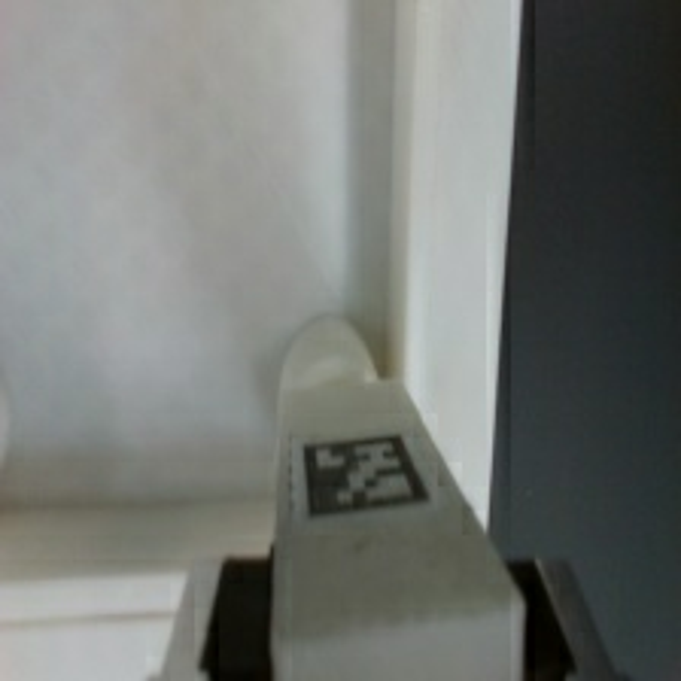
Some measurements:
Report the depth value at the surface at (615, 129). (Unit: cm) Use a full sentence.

Along the camera's viewing axis, the surface at (615, 129) is 16.0 centimetres out.

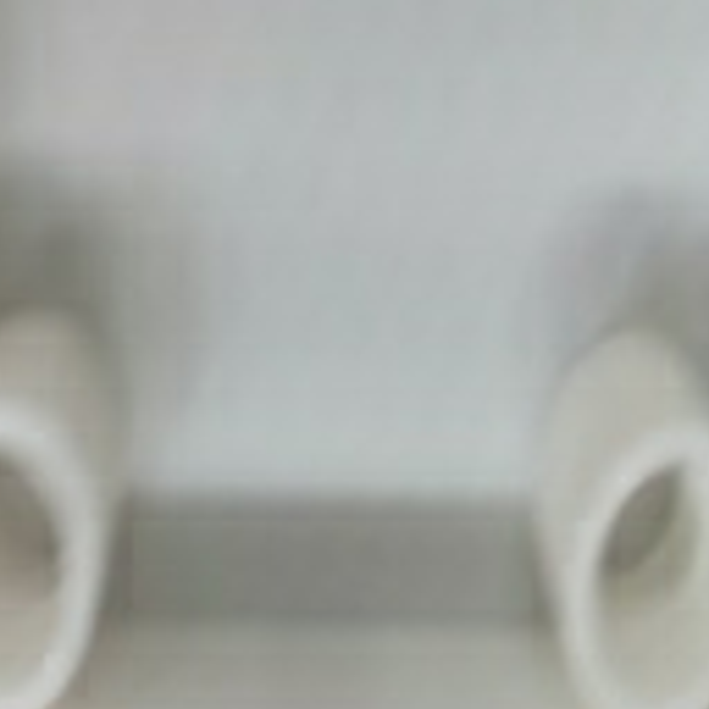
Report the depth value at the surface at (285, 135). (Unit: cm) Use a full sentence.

Along the camera's viewing axis, the surface at (285, 135) is 18.8 centimetres out.

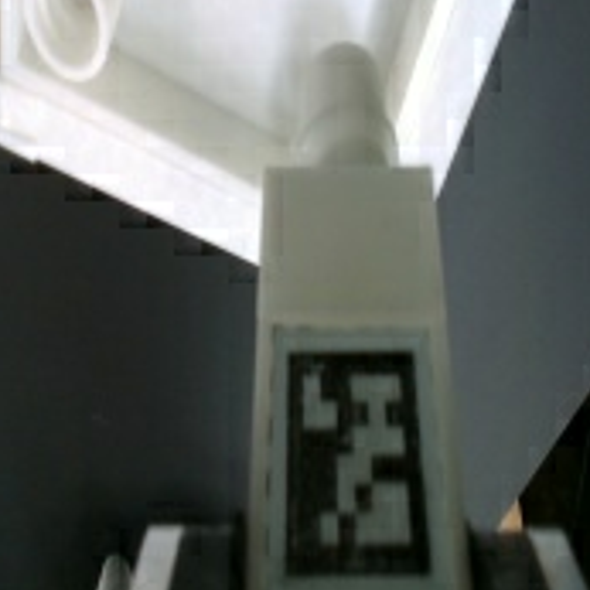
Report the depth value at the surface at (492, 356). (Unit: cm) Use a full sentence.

Along the camera's viewing axis, the surface at (492, 356) is 31.9 centimetres out.

